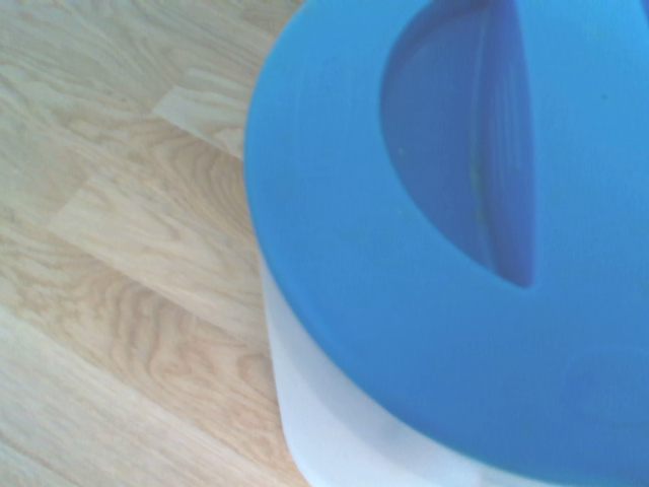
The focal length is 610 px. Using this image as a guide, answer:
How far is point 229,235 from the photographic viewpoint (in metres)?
0.367

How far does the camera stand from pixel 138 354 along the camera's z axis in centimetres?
33.3

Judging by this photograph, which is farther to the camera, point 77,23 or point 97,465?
point 77,23

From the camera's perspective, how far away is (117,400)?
0.323 meters

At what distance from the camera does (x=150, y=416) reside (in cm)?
31.8

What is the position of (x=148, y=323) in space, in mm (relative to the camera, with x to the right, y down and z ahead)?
(-98, 47, 341)

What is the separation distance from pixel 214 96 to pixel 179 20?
73 mm

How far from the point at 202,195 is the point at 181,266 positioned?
0.048 metres

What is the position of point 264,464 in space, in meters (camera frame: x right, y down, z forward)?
(-0.031, 0.114, 0.310)

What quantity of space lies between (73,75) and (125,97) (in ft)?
0.130

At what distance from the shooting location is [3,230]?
1.193ft

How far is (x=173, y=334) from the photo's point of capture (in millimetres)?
339

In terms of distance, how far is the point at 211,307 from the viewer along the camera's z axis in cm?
34.7

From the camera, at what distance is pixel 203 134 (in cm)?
39.9

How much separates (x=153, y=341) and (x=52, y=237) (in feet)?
0.298

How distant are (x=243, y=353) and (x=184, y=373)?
0.108 ft

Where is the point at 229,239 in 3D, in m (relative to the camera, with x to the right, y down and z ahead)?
(-0.057, 0.001, 0.366)

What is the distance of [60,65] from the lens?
41.9 cm

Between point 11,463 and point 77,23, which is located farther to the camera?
point 77,23

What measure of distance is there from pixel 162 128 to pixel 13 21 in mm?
141
